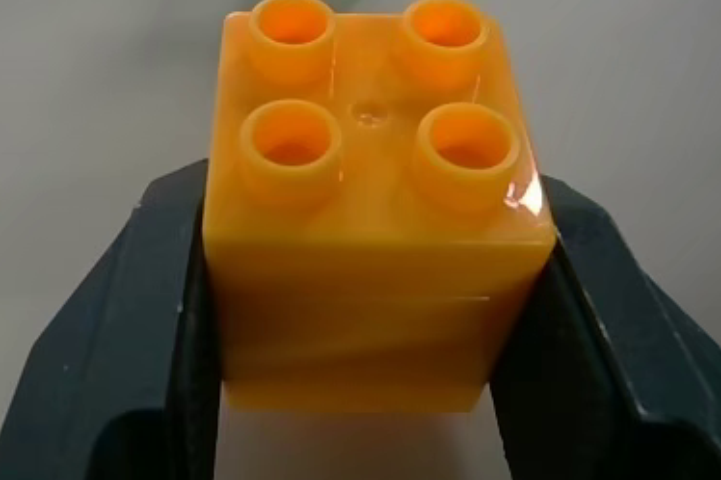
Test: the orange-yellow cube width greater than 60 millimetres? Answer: no
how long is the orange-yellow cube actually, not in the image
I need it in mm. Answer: 45 millimetres
